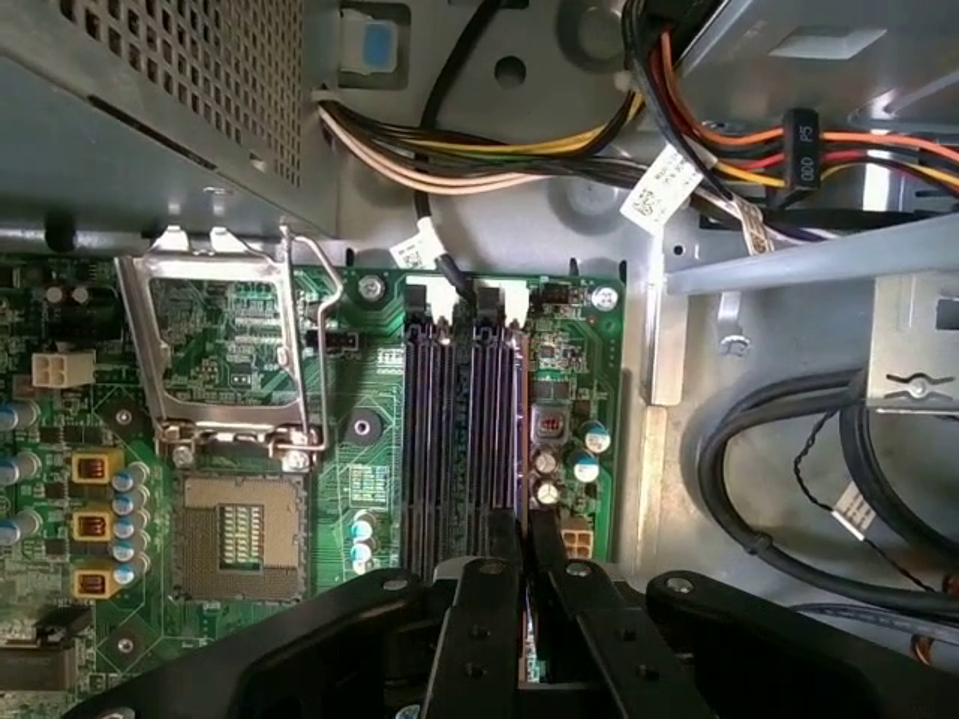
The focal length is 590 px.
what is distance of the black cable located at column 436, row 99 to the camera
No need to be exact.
19 cm
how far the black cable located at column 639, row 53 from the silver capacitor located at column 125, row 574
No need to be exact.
20 cm
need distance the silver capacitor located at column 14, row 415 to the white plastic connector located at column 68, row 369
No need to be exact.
2 cm
